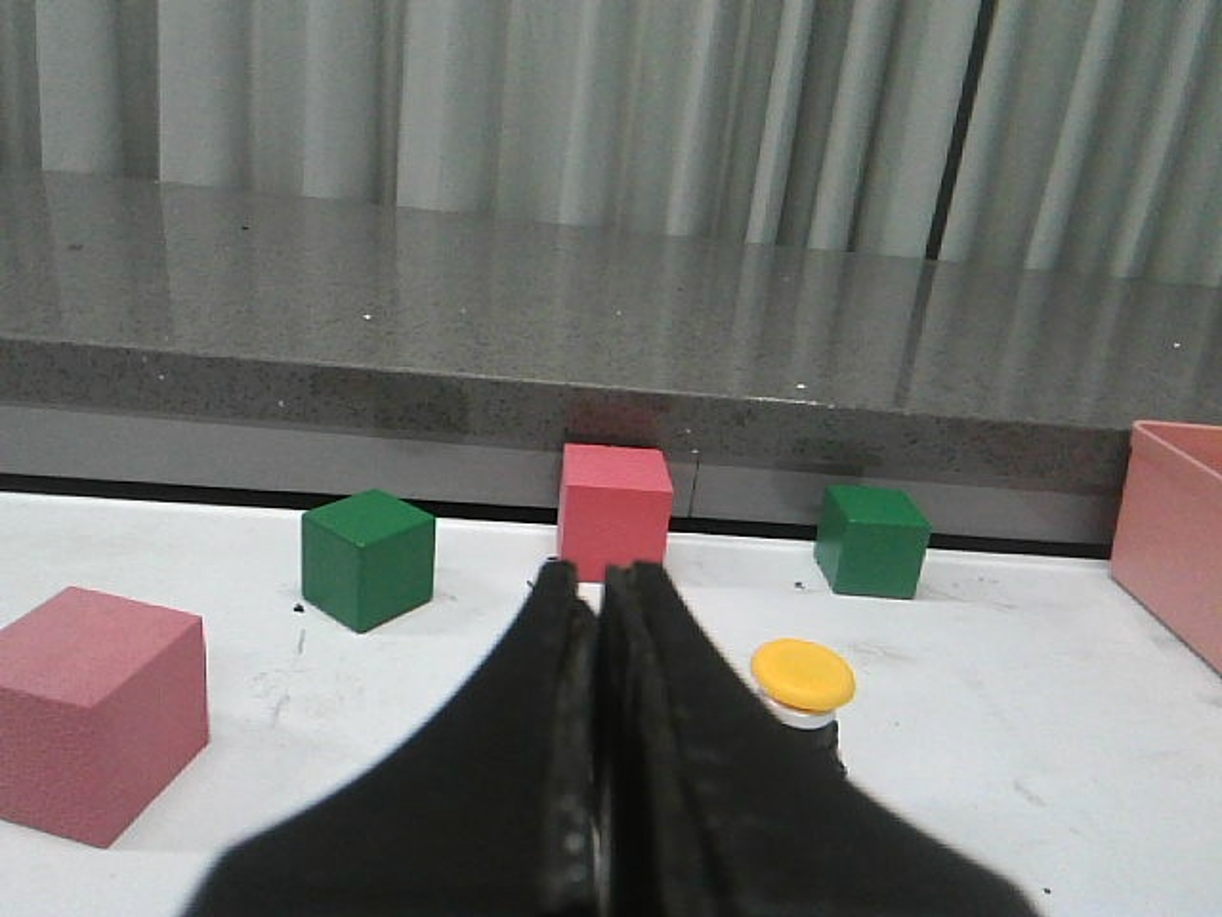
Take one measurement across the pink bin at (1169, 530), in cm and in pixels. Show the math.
Real size ≈ 12.3 cm
Edges: (1166, 423), (1166, 623)
Size in the image = 623 − 423 = 200 px
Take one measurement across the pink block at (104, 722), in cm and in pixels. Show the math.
Real size ≈ 9.0 cm
Edges: (104, 595), (104, 845)
Size in the image = 845 − 595 = 250 px
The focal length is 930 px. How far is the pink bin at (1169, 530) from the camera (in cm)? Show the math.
Distance = focal length × real size / size in the image = 930 × 12.3 / 200 = 57.2 cm
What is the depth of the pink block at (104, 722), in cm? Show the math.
Distance = focal length × real size / size in the image = 930 × 9.0 / 250 = 33.5 cm
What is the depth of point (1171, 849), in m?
0.380
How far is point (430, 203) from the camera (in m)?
1.140
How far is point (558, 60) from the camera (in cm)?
110.2
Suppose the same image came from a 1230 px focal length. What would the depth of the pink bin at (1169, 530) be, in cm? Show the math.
Distance = focal length × real size / size in the image = 1230 × 12.3 / 200 = 75.6 cm
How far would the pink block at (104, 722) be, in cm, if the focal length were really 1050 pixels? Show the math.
Distance = focal length × real size / size in the image = 1050 × 9.0 / 250 = 37.8 cm
